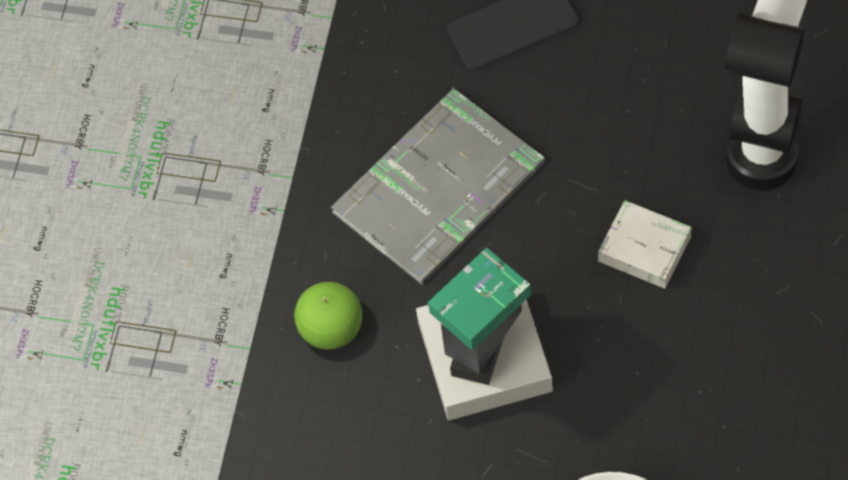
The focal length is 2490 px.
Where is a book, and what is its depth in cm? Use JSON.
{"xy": [437, 186], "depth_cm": 289.8}
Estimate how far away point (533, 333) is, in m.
2.774
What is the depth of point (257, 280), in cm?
364.2
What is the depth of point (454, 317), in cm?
264.2
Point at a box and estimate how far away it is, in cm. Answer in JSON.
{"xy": [479, 298], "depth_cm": 265.0}
